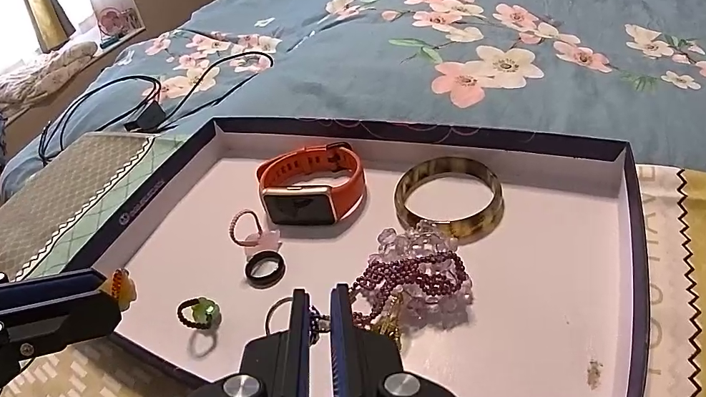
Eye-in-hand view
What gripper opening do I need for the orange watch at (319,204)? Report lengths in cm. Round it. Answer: 6 centimeters
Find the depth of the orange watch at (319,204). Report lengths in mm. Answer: 248 millimeters
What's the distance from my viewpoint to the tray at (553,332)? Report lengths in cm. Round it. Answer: 17 centimeters
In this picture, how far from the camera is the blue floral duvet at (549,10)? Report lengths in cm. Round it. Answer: 65 centimeters
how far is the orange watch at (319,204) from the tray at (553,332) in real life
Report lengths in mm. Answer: 142 millimeters
